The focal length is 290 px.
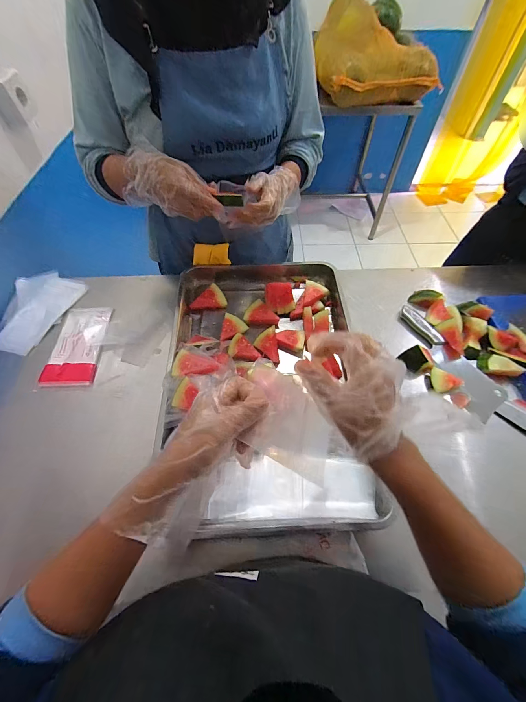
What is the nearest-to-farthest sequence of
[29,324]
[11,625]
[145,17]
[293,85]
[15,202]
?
[11,625]
[145,17]
[293,85]
[29,324]
[15,202]

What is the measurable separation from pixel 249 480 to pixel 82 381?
0.40m

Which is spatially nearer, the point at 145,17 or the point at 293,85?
the point at 145,17

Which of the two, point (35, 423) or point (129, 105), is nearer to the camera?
point (129, 105)

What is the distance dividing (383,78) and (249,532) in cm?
201.6

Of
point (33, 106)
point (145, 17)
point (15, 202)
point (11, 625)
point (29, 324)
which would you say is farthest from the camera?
point (33, 106)

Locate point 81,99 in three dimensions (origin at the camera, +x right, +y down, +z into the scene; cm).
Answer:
(-34.7, -48.1, 55.2)

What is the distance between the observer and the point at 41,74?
0.84 m

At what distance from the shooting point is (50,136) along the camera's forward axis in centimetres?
90.0

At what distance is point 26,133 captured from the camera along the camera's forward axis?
818mm

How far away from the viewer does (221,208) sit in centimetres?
50.1

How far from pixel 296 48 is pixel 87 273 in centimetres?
84.5

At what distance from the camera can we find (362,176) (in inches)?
83.48

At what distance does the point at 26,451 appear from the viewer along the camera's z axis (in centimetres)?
68.9

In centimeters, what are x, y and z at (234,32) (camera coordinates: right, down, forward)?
(-5.1, -56.6, 51.3)

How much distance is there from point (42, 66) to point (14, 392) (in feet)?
3.07

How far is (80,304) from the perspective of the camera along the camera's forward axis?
730 millimetres

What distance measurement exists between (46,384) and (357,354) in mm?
606

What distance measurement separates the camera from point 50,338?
2.227 feet

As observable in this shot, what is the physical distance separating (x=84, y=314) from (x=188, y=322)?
0.25m

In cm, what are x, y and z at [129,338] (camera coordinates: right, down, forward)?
(-30.0, -2.9, 64.7)

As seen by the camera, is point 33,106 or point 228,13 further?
point 33,106

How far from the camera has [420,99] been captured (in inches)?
58.81
